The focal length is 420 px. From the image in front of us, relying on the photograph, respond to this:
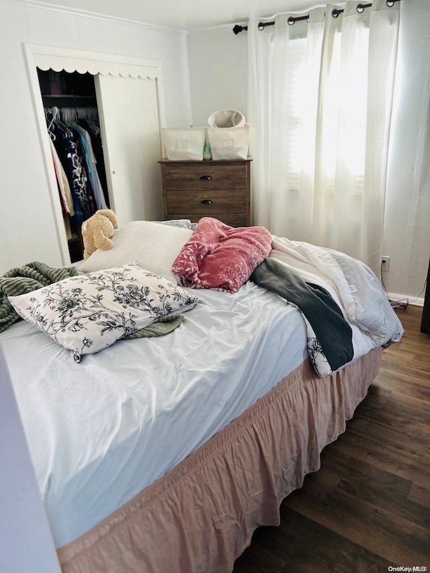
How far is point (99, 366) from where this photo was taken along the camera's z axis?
1.30 metres

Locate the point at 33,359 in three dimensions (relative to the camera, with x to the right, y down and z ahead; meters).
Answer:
(-0.59, 0.24, 1.37)

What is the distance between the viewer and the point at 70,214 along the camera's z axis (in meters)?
3.48

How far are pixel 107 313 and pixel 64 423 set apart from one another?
45cm

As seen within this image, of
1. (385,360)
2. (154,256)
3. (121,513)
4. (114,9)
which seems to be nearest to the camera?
(121,513)

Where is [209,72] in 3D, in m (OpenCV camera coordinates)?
(-0.05, -1.98, 3.91)

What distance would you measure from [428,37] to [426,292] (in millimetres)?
1665

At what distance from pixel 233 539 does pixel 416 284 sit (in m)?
2.57

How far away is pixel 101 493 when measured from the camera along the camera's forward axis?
98 cm

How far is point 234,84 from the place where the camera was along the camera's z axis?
12.4ft

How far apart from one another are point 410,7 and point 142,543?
3364mm

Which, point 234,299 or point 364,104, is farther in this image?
point 364,104

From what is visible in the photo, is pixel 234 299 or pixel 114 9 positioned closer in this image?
pixel 234 299

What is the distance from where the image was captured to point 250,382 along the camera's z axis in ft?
4.61

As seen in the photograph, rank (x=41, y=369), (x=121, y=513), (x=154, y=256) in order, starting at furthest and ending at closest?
(x=154, y=256)
(x=41, y=369)
(x=121, y=513)

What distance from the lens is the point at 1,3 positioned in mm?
2605

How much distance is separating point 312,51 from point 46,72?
7.00 feet

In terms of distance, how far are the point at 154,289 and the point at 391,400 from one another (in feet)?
4.56

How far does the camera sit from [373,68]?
2896mm

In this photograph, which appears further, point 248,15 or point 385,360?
point 248,15

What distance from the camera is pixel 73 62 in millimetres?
3057

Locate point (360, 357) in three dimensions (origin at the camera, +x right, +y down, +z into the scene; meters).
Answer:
(0.69, 0.34, 2.01)

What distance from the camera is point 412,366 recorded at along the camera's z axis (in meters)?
2.46
